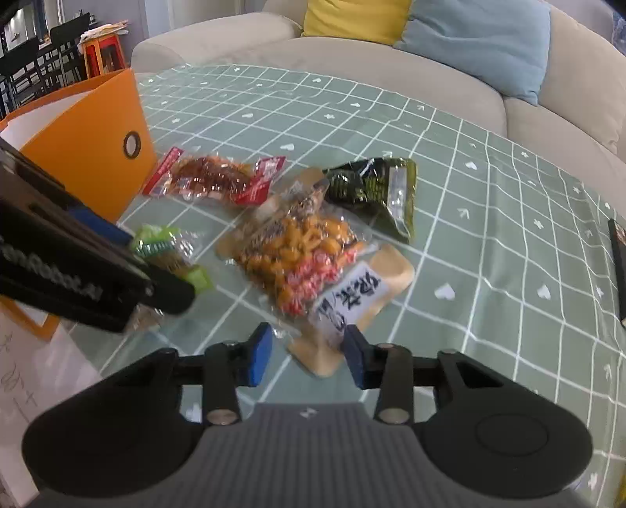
Prompt: Could you estimate how far the spot at pixel (284, 149) is from the camera in centimetres? No need to be exact. Say it as you would aloud.
Response: thirty centimetres

Prompt: Could you estimate how far the spot at pixel (450, 251) is from the camera in centimetres? No need to be exact. Say it as you would aloud.
Response: twenty-two centimetres

Prompt: Which object lies further away from the lens, the spot at pixel (261, 168) or the spot at pixel (219, 322)?
Response: the spot at pixel (261, 168)

Prompt: does the spot at pixel (354, 256) exceed 10 centimetres in distance from the camera
Answer yes or no.
Response: yes

